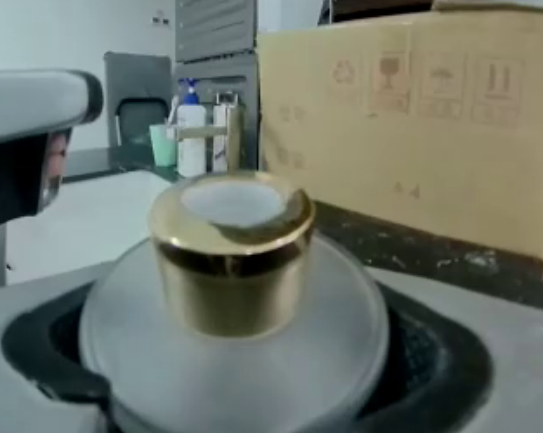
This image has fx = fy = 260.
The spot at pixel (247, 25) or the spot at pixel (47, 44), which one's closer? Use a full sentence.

Depth-wise, of the spot at pixel (47, 44) and the spot at pixel (247, 25), the nearer is the spot at pixel (247, 25).

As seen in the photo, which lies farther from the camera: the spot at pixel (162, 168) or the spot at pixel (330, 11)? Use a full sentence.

As for the spot at pixel (162, 168) and the spot at pixel (330, 11), the farther away is the spot at pixel (330, 11).

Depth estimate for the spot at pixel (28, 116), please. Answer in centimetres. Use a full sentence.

The spot at pixel (28, 116) sits 7.2 centimeters from the camera.

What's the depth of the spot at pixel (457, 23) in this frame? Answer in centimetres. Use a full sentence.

The distance between the lens and the spot at pixel (457, 23) is 19.5 centimeters.

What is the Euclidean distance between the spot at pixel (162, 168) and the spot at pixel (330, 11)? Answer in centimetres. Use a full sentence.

The 3D distance between the spot at pixel (162, 168) and the spot at pixel (330, 11) comes to 94.8 centimeters.

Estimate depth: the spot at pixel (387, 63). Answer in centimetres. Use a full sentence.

From the viewpoint of this photo, the spot at pixel (387, 63) is 26.5 centimeters away.

